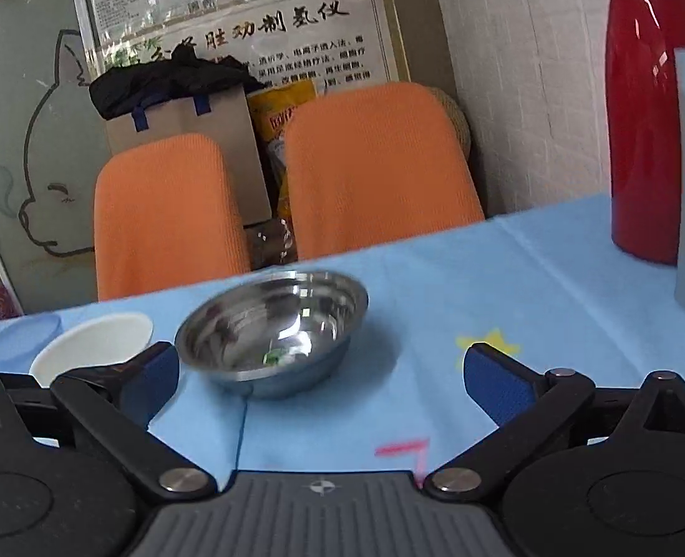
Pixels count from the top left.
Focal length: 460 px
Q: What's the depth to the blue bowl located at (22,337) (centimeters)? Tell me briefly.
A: About 41.3 cm.
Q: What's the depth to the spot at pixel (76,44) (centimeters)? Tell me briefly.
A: About 120.7 cm.
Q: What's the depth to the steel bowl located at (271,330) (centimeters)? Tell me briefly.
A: About 36.8 cm.
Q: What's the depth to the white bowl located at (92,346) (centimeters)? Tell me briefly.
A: About 37.5 cm.
